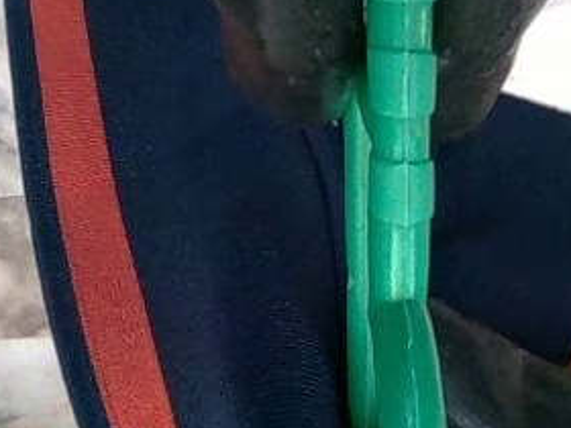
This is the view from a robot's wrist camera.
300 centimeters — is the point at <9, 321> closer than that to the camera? yes
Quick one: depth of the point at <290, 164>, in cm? 12 centimeters
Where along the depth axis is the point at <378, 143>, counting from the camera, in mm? 69 millimeters
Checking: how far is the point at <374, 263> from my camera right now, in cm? 8 centimeters
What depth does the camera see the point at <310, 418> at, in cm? 11 centimeters
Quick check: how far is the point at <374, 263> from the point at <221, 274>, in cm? 4 centimeters
